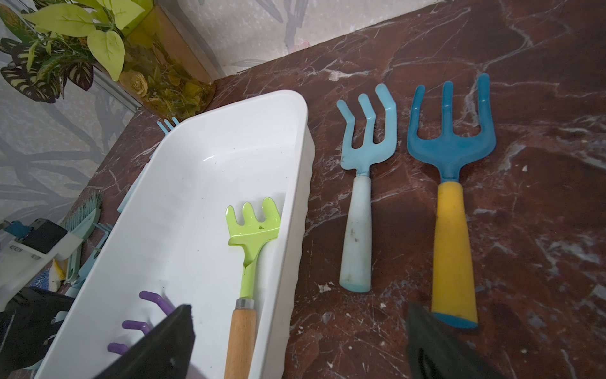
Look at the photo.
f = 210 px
- If I drew a straight line from the spot at pixel (374, 171) to the spot at pixel (118, 171), how long would it be, in millimetres? No need to be exact.
- Around 605 mm, point to point.
- Report the point-to-point distance between the spot at pixel (101, 215) and the spot at pixel (442, 141). Answer in millimetres. No need to be exact.
- Close to 630 mm.
- If you measured from the camera, would the spot at pixel (101, 215) or the spot at pixel (199, 347) be closer?
- The spot at pixel (199, 347) is nearer the lens.
- Camera distance of the spot at pixel (374, 171), in millimetres? No need to be exact.
- I'd say 241 mm.
- What's the straight distance from the spot at pixel (139, 147) over to the spot at pixel (192, 42), in millimetres? No need to be exact.
- 272 mm or so.
- Tell me which of the spot at pixel (192, 42) and the spot at pixel (442, 141) sits nearer to the lens.
- The spot at pixel (442, 141).
- Please tell me the depth of the spot at pixel (139, 147) as seen from the camera. Answer in millimetres. No need to be exact.
- Somewhere near 529 mm.
- Looking at this photo, what's the depth of the spot at pixel (118, 171), in millimetres? No need to be exact.
- 518 mm or so.
